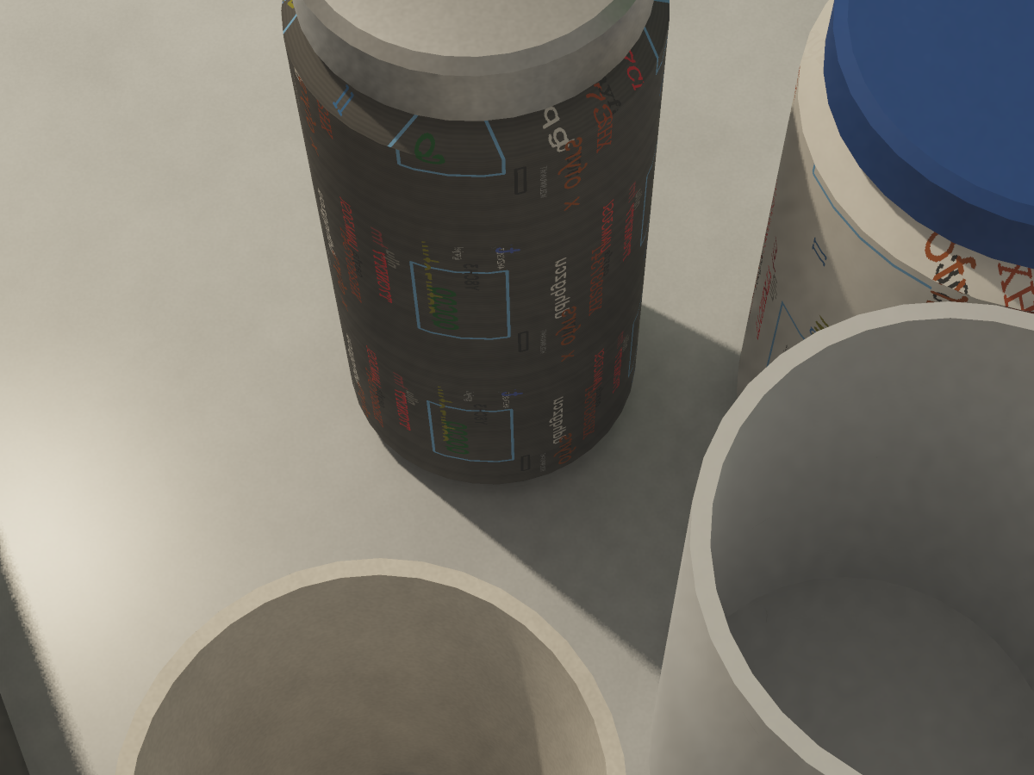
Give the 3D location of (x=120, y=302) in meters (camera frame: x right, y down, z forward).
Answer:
(-0.092, -0.020, 0.410)

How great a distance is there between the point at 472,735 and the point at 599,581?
0.185 feet

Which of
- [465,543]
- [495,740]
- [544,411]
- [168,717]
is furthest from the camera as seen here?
[465,543]

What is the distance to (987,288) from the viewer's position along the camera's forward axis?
27.7 cm

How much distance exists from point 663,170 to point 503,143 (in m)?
0.16

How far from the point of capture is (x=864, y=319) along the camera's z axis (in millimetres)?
276

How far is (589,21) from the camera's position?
26.2 cm

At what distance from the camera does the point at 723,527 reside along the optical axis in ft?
1.00

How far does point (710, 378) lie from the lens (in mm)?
398

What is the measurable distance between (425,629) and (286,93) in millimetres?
180

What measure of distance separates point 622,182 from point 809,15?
0.17 metres

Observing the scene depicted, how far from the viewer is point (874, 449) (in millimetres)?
316

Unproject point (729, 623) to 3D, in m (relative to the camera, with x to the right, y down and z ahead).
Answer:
(0.044, 0.049, 0.367)

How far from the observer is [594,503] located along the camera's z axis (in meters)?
0.38

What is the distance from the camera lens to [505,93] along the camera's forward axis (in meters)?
0.27

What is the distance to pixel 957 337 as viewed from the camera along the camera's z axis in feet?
0.92

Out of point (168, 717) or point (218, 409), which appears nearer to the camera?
point (168, 717)

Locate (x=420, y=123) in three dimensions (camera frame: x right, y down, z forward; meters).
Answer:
(-0.015, -0.041, 0.274)

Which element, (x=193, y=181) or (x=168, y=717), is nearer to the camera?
(x=168, y=717)

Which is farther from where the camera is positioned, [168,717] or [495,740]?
[495,740]

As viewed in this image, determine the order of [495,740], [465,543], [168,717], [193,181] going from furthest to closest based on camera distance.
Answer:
1. [193,181]
2. [465,543]
3. [495,740]
4. [168,717]

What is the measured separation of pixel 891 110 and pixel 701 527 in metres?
0.07

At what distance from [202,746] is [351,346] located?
94mm
